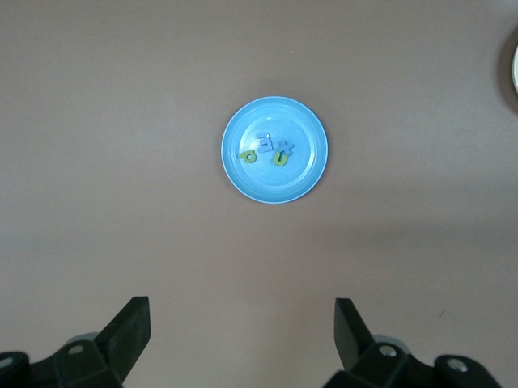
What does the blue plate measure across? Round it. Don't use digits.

twenty centimetres

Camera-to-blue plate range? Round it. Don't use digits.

sixty-one centimetres

